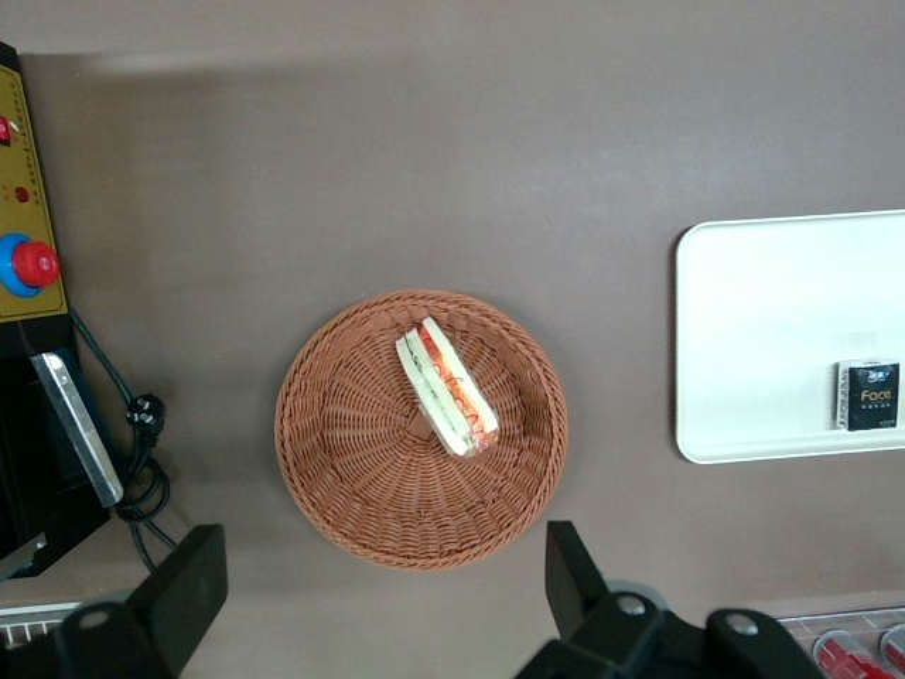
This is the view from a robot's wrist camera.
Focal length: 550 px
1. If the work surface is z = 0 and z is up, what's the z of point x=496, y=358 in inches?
0.7
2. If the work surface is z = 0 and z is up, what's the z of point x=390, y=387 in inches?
0.7
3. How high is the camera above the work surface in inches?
22.9
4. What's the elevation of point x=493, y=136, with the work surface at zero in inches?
0.0
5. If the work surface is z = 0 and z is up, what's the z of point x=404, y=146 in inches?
0.0
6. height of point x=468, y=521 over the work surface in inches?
1.0
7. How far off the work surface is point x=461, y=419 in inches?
4.9
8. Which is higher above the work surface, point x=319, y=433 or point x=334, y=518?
point x=334, y=518
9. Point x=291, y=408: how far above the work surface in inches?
2.1
